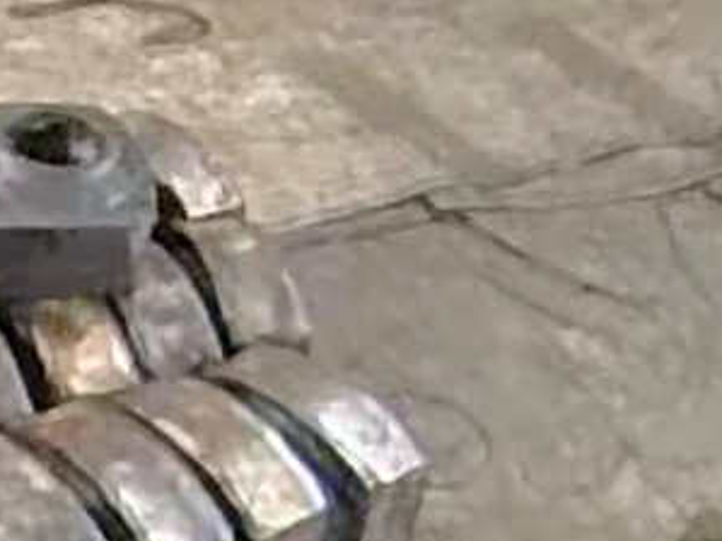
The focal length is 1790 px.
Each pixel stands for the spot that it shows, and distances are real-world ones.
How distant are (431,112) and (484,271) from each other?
0.38 m

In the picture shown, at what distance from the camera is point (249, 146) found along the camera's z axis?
2.04m

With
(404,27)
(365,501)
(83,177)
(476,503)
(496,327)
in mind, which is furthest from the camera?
(404,27)

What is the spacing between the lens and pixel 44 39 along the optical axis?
2131 mm

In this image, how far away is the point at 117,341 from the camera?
127.8cm

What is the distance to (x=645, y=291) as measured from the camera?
1797 millimetres

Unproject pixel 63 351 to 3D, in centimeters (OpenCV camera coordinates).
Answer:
(-20.9, 5.7, 125.8)

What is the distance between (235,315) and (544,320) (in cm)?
49.7

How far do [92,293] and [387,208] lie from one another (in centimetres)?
61.4

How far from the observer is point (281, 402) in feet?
3.99

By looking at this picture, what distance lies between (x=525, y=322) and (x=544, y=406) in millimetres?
130

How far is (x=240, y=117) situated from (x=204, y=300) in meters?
0.77

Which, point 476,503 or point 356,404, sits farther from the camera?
point 476,503

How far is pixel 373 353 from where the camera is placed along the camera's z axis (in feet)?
5.44

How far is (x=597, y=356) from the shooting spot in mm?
1705

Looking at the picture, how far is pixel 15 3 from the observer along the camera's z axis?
2226 millimetres

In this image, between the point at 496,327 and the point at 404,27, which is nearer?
the point at 496,327

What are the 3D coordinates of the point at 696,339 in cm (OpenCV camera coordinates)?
(31.5, 6.4, 173.6)

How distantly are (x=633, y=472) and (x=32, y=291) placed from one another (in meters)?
0.57

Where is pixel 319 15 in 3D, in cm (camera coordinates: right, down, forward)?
(-5.1, -32.0, 225.0)

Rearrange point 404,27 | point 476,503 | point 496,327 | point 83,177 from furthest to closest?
1. point 404,27
2. point 496,327
3. point 476,503
4. point 83,177

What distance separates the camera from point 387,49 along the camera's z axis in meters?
2.25

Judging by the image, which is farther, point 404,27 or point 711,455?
point 404,27
